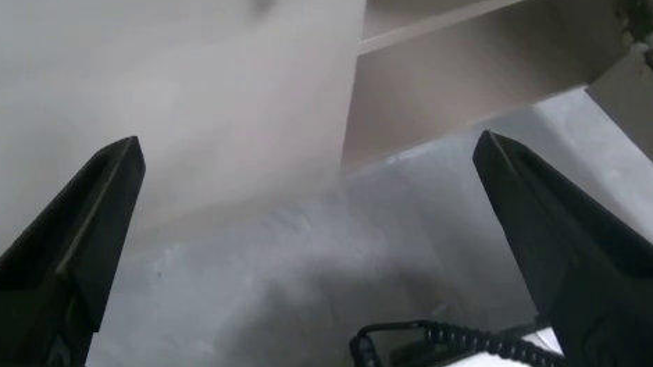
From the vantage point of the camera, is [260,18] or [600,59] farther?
[600,59]

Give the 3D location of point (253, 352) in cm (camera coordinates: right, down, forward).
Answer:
(-10.5, 23.9, 64.2)

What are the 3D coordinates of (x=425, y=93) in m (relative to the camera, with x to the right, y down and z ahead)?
(0.128, -0.118, 0.610)

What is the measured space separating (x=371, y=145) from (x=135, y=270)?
1.285 ft

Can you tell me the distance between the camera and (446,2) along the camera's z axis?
0.341m

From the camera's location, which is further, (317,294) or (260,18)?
(317,294)

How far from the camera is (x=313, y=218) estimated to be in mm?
693

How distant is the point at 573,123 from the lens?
2.458 feet

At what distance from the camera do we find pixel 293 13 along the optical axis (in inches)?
9.55

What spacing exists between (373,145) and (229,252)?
26.8 cm

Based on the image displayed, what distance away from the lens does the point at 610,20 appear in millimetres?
564

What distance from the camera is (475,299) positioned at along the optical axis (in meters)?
0.679

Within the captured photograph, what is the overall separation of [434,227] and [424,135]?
16.7 cm

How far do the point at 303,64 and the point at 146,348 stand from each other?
20.53 inches

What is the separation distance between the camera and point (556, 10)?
0.637 meters

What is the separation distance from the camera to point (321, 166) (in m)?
0.510

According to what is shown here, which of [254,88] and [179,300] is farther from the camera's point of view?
[179,300]

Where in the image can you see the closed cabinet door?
(113,67)
